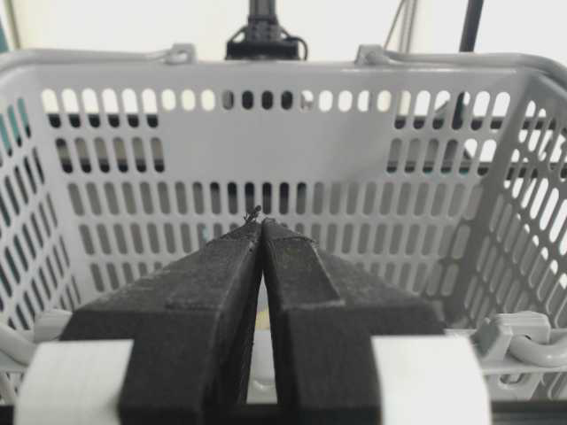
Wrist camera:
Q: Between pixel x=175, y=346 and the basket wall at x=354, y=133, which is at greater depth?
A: the basket wall at x=354, y=133
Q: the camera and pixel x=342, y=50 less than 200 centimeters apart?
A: yes
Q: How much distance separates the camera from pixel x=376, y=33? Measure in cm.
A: 105.4 centimeters
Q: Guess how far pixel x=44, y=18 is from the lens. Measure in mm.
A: 1012 millimeters
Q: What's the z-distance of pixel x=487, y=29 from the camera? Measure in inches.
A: 43.4 inches
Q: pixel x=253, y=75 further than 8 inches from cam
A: yes
